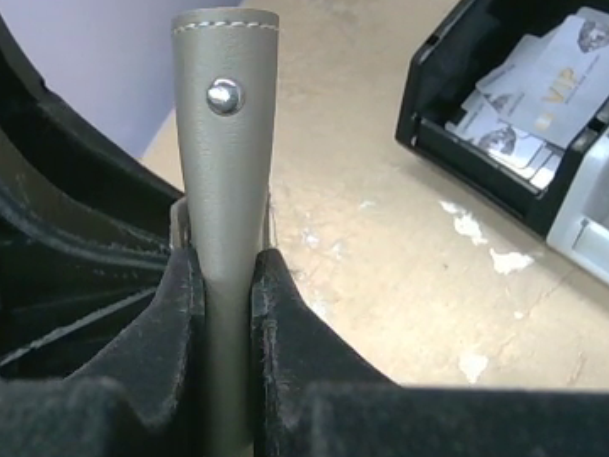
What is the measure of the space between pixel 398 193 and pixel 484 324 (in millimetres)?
109

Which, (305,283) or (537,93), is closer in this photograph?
(537,93)

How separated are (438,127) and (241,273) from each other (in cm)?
33.9

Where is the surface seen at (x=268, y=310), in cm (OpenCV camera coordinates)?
(-0.6, 1.3, 10.7)

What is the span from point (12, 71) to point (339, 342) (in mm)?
115

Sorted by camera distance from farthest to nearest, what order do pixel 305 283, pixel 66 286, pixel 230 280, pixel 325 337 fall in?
pixel 305 283, pixel 66 286, pixel 230 280, pixel 325 337

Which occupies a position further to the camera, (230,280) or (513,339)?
(513,339)

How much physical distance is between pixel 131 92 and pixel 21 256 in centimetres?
47.5

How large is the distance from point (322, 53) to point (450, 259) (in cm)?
20.9

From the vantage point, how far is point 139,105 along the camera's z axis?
610 millimetres

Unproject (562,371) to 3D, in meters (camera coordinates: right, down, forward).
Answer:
(0.149, 0.083, 0.406)

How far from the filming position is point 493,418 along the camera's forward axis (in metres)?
0.035

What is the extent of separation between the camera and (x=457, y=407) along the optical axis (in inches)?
1.40

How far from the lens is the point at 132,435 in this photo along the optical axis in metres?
0.045

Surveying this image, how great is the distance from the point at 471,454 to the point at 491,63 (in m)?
0.467

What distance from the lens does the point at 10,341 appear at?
166mm

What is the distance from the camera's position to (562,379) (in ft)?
1.327

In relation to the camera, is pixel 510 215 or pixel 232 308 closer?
pixel 232 308

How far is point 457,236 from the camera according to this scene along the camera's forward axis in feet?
1.497

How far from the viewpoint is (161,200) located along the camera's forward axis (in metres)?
0.203

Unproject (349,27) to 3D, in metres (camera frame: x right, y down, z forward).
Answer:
(0.037, -0.166, 0.547)

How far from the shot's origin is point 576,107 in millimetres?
430

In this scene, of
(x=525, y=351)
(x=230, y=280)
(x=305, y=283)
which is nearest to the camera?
(x=230, y=280)
